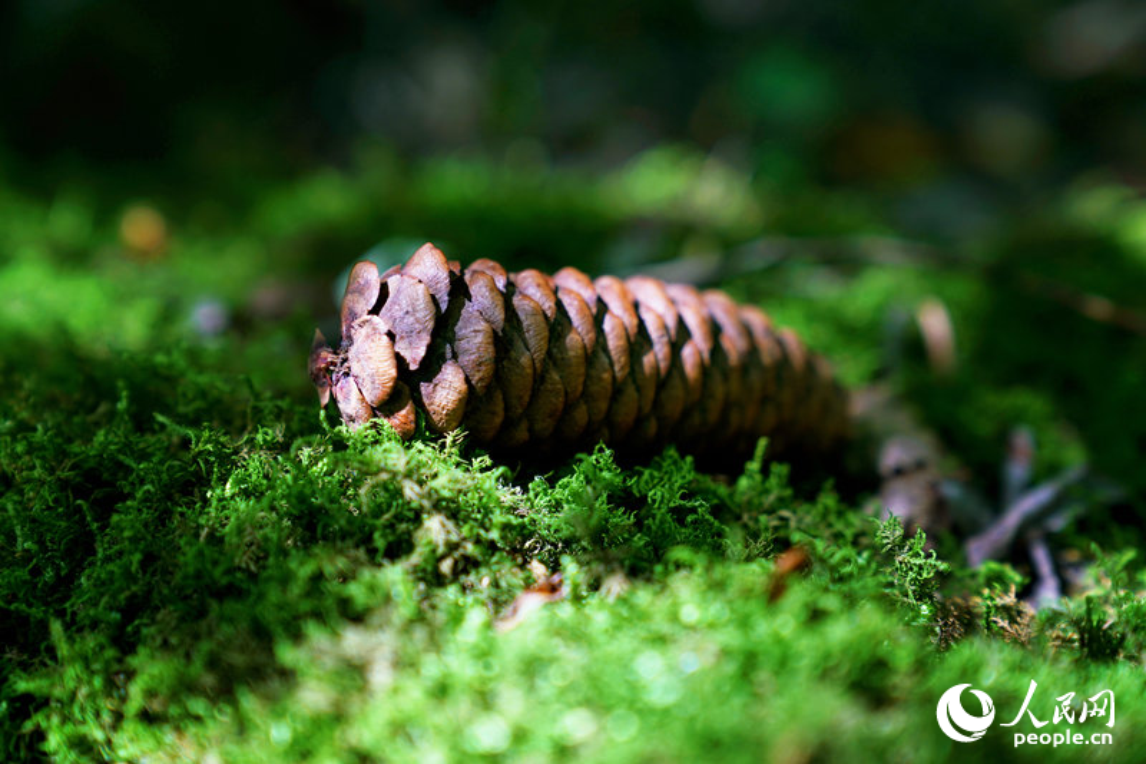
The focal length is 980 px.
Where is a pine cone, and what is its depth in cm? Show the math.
Location: (572, 364)
Endpoints: (318, 334), (843, 394)
Size in the image = sqrt((843 - 318)^2 + (394 - 334)^2) = 528 px
True size: about 9.0 cm
Distance from the camera = focal length * true size / size in the image = 980 * 9.0 / 528 = 16.7 cm
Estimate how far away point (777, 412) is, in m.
0.199
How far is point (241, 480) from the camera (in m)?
0.156
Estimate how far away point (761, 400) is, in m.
0.195
